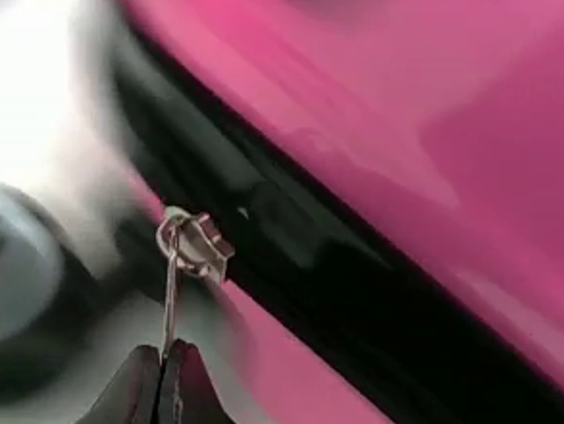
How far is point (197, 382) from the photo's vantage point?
11.9cm

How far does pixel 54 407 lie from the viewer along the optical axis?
23.6 cm

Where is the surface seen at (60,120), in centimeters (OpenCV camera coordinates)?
(-8.9, -3.7, 30.0)

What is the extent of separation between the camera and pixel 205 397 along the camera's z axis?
11.1 centimetres

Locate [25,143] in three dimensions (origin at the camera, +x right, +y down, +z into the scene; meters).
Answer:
(-0.101, -0.027, 0.294)

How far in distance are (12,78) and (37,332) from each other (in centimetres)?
11.9

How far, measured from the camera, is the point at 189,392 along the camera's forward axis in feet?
0.368

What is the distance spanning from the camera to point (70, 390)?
23.9 cm

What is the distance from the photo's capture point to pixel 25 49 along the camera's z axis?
12.59 inches

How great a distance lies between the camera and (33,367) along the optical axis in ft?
0.794

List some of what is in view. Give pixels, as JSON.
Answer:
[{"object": "slider", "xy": [195, 239]}]

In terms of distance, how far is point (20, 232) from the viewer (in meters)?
0.265
